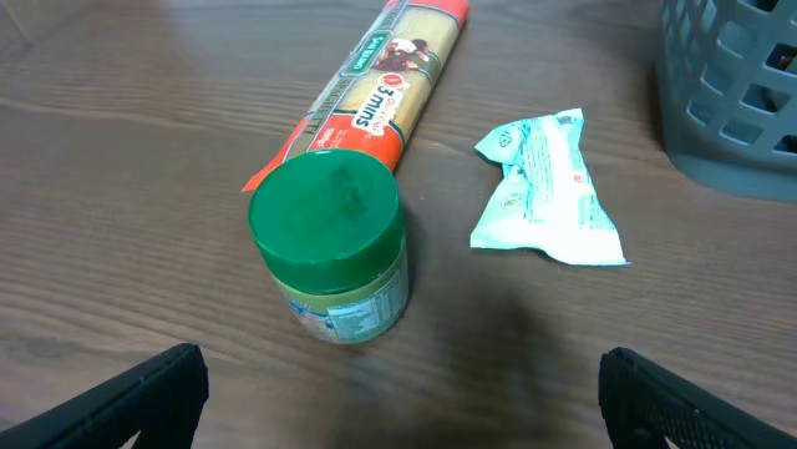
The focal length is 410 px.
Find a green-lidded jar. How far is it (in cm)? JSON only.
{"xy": [325, 207], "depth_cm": 17.1}
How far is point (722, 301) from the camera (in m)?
0.221
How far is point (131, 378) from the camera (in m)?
0.073
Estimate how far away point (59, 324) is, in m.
0.235
